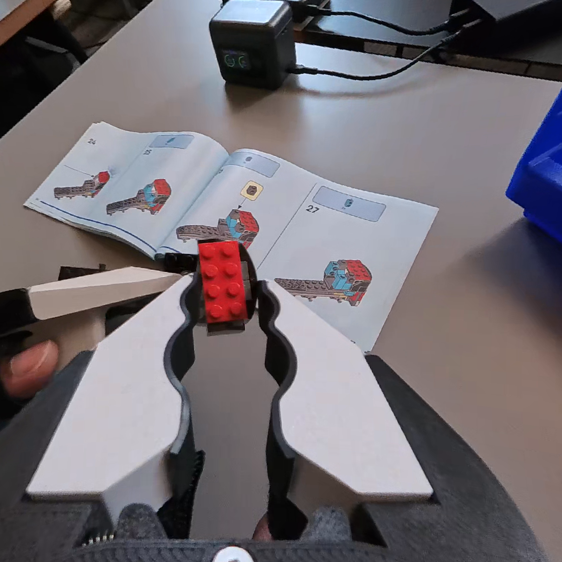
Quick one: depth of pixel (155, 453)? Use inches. Approximately 2.5 inches
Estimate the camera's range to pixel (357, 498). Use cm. Approximately 6.3 centimetres
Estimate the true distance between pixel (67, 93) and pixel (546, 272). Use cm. Approximately 55.0 centimetres
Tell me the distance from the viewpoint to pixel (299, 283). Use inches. Approximately 11.1 inches
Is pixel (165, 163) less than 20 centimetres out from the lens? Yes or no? No
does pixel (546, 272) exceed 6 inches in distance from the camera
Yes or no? Yes
